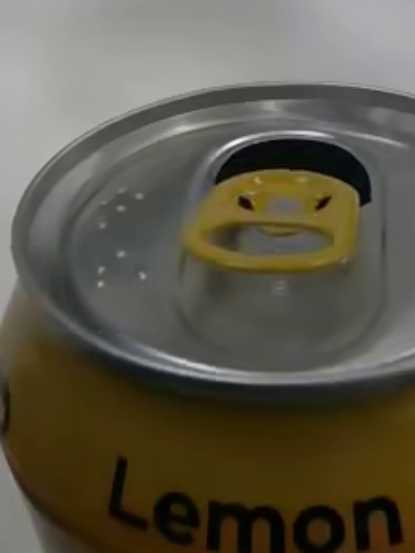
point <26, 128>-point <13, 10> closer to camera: point <26, 128>
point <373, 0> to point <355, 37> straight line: 75 mm
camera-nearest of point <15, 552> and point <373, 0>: point <15, 552>
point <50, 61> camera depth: 455 mm
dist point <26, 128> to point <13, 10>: 216 mm
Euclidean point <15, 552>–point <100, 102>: 273 mm
